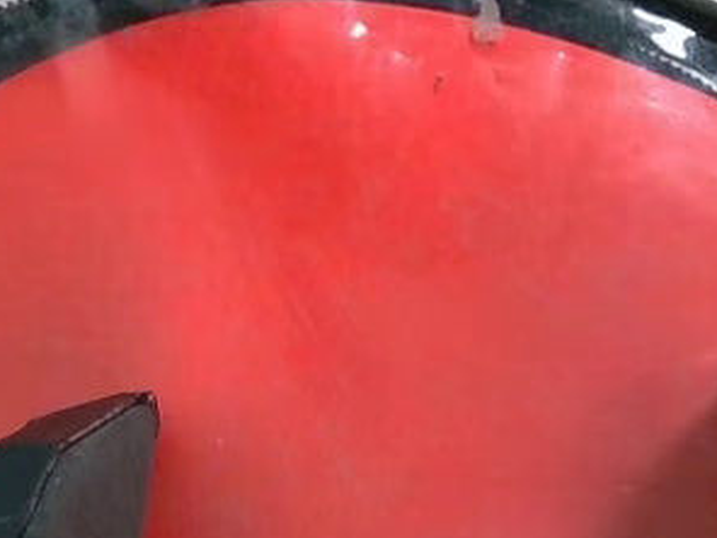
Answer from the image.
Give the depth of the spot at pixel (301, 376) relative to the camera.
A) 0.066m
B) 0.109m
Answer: B
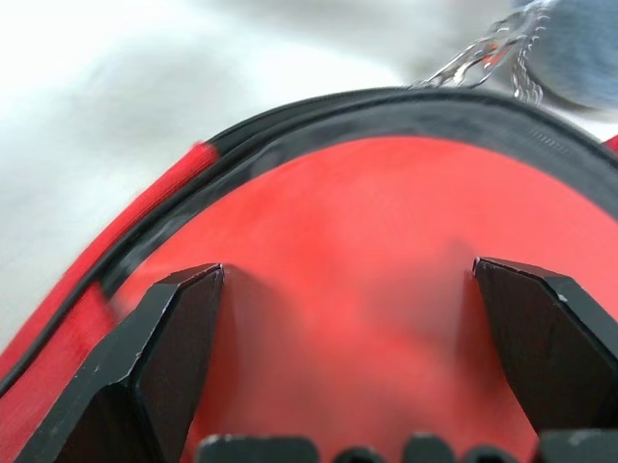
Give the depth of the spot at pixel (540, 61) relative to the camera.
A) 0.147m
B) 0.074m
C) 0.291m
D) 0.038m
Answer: A
